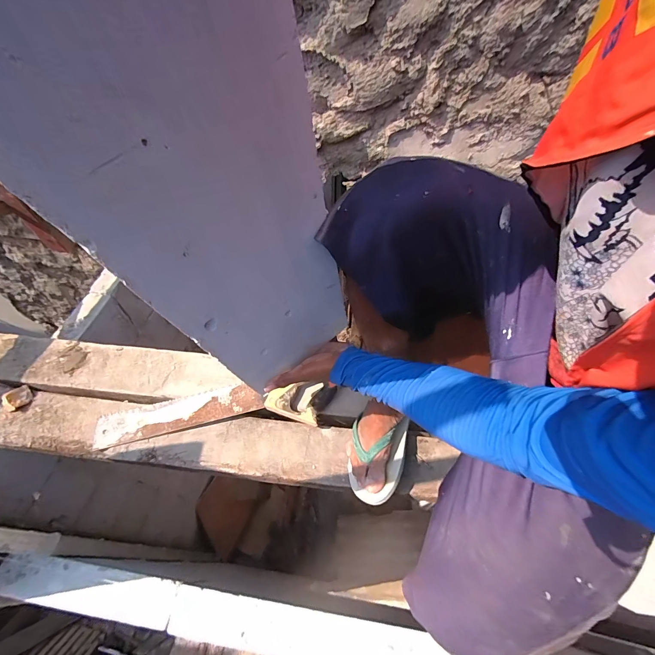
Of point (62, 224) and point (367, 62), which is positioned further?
point (367, 62)

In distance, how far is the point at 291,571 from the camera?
203.7 centimetres

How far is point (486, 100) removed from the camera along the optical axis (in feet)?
2.054

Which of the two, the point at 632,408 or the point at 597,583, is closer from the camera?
the point at 632,408

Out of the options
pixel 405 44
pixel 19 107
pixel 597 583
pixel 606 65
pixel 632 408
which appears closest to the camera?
pixel 19 107

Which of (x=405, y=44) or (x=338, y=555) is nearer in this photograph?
(x=405, y=44)

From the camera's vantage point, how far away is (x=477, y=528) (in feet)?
1.115

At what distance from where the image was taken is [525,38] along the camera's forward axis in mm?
547

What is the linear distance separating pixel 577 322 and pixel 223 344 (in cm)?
36.1

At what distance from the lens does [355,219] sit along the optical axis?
0.363 m

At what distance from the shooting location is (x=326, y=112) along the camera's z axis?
2.217 feet

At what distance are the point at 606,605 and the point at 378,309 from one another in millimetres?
375

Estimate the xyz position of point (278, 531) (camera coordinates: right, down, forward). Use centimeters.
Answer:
(-33.9, 142.0, 228.5)

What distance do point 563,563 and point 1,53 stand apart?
0.528m

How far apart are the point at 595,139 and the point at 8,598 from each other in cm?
115.2

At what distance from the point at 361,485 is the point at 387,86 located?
2.451ft

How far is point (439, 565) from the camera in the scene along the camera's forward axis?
1.119 ft

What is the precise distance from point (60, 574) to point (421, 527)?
196.9 centimetres

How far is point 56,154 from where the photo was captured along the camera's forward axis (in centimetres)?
18.1

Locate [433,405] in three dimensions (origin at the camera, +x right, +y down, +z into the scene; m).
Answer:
(0.119, 0.088, 0.369)

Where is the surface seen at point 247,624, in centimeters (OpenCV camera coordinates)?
(-15.5, 57.2, 63.3)

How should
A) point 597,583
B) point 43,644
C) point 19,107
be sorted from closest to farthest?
point 19,107, point 597,583, point 43,644

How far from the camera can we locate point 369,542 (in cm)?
203.4
